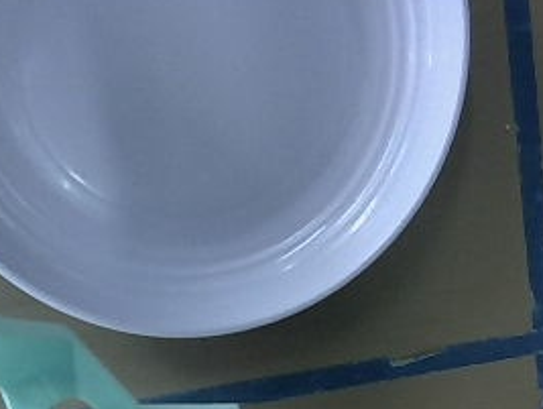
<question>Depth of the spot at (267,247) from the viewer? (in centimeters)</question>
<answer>35.7 centimeters.</answer>
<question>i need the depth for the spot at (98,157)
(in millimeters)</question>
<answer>349 millimeters.</answer>
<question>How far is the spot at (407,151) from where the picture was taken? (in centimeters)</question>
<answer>35.3 centimeters.</answer>
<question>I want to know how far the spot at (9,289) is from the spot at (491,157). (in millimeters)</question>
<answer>192 millimeters.</answer>
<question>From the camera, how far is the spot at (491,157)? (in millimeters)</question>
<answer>374 millimeters.</answer>
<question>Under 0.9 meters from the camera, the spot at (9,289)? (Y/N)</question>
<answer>Y.</answer>
